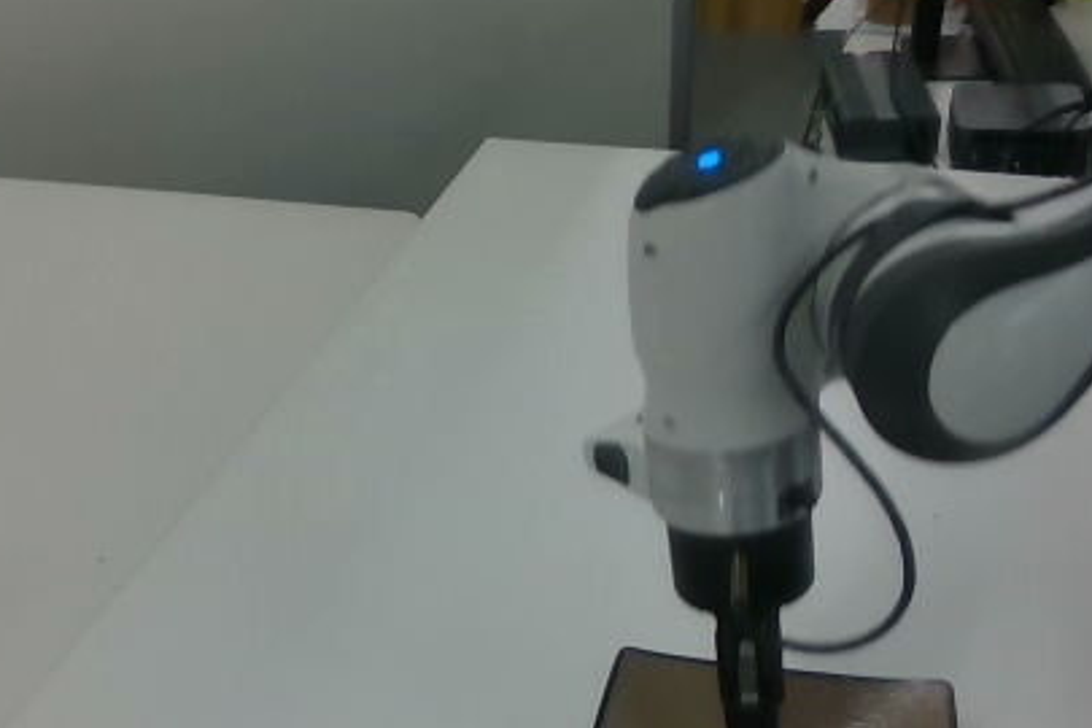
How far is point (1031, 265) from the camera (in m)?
0.680
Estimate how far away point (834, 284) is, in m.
0.756
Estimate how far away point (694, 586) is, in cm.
85.6
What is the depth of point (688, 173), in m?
0.753
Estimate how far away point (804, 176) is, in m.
0.752
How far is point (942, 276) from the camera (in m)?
0.685
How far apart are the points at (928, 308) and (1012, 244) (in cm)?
4.5
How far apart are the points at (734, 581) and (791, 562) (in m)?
0.030
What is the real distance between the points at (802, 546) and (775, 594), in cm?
2.8
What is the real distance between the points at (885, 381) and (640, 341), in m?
0.132
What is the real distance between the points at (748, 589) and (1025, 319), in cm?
21.2
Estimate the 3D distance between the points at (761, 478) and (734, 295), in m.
0.097
